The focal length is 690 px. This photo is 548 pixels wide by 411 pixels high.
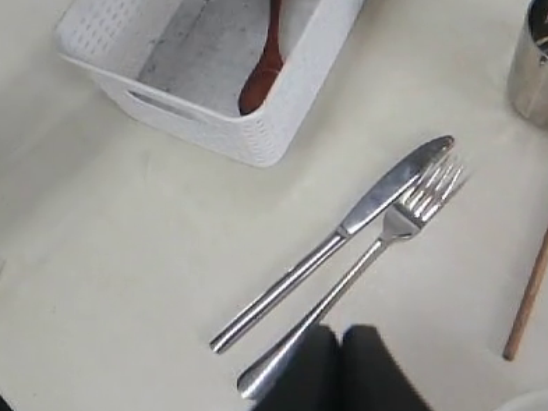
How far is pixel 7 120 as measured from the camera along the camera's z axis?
53.0 cm

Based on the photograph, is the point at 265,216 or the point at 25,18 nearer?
the point at 265,216

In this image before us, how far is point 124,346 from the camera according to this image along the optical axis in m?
0.450

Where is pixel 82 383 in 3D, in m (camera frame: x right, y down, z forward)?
(-0.120, 0.113, 0.446)

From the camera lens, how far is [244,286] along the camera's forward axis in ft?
1.482

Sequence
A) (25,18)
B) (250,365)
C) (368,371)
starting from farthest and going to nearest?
(25,18) → (250,365) → (368,371)

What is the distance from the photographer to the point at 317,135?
0.483 metres

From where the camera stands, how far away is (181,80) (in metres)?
0.518

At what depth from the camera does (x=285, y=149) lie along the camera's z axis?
0.479 meters

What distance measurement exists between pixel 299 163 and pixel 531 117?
16.1 centimetres

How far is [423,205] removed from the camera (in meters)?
0.450

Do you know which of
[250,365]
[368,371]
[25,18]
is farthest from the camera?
[25,18]

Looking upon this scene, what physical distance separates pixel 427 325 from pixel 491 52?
0.204 metres

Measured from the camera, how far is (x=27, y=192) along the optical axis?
1.654ft

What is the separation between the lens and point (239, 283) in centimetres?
45.3

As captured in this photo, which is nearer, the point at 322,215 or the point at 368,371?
the point at 368,371

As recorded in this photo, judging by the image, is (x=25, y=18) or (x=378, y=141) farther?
(x=25, y=18)

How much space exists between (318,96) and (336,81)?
0.018 m

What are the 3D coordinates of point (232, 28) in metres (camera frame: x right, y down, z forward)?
(-0.032, -0.135, 0.528)

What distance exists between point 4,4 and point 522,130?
415 millimetres

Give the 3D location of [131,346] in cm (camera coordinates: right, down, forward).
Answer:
(-9.1, 9.0, 45.0)

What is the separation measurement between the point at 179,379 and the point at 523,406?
0.208 m

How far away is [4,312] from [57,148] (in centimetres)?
12.2
